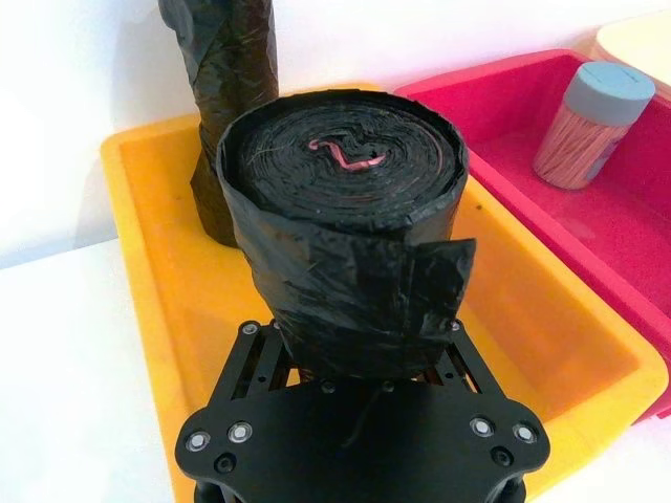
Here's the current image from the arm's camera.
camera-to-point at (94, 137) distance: 24 cm.
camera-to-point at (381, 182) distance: 8 cm.
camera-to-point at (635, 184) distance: 32 cm.
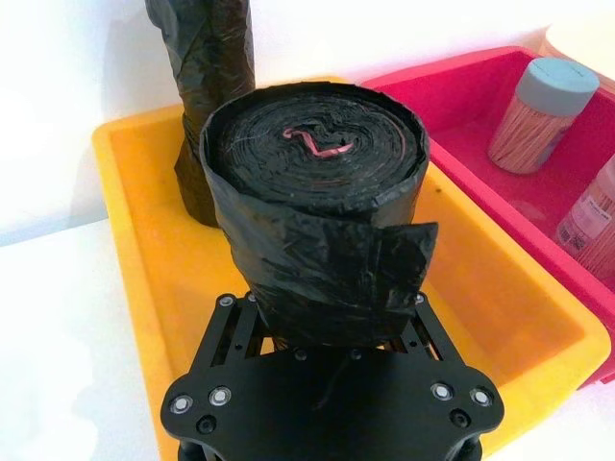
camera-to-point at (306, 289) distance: 9 cm.
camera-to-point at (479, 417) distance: 9 cm.
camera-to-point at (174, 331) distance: 22 cm.
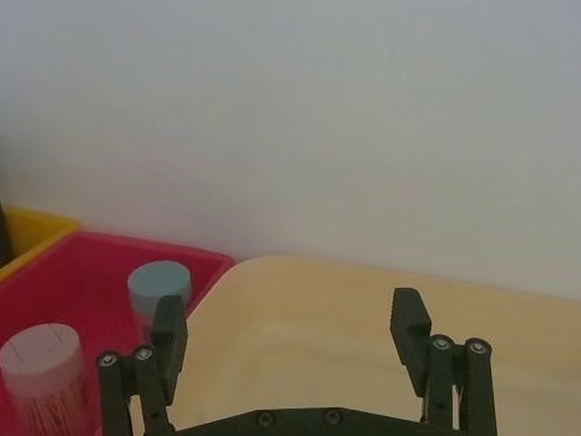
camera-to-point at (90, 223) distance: 50 cm.
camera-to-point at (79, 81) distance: 44 cm.
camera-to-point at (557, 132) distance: 34 cm.
